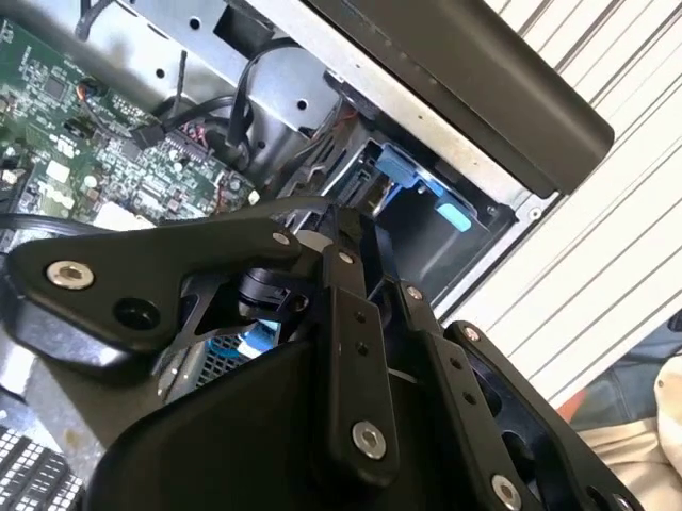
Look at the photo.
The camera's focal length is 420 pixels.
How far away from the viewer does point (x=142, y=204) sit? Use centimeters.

31 centimeters

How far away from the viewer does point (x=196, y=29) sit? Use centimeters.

20 centimeters

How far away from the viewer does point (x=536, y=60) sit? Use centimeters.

15 centimeters

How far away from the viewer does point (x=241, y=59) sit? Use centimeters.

20 centimeters

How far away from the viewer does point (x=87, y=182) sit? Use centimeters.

30 centimeters

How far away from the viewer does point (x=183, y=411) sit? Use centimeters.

6 centimeters

